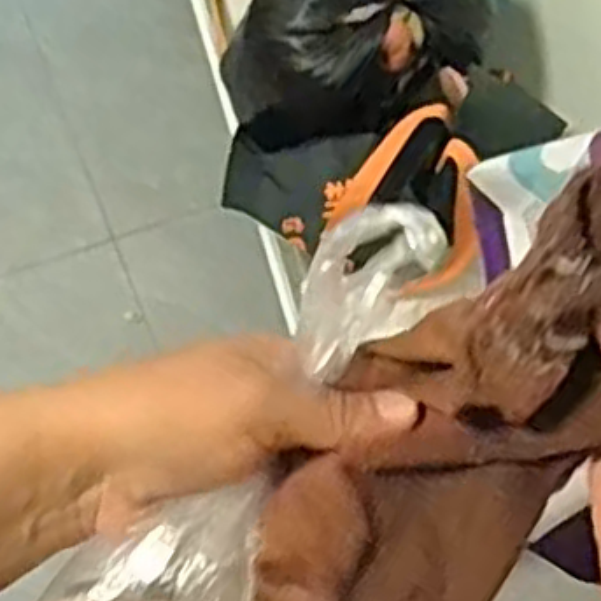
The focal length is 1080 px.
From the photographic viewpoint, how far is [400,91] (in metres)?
1.250

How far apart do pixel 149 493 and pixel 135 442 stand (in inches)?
0.72

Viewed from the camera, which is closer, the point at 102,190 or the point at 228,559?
the point at 228,559

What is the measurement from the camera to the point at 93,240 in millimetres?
1572

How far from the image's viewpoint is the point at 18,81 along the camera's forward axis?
1614 millimetres

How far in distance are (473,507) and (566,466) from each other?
0.104ft

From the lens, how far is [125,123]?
5.258ft

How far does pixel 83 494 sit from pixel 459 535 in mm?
123

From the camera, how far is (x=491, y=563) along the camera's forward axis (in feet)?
1.086

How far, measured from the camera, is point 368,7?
1211mm

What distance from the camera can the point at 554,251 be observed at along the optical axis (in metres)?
0.303

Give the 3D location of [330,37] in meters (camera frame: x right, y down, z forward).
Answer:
(0.030, -0.288, 1.231)

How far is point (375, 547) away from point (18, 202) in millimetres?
1340

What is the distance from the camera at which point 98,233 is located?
158.3 centimetres

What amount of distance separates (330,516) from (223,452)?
0.039 m

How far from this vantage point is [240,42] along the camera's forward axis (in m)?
1.305

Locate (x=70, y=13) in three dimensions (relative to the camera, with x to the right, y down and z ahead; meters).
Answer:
(-0.351, -0.435, 1.653)

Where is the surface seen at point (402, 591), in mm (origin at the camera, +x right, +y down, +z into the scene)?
(32, 92, 339)

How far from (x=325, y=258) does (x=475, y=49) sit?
96.5 cm
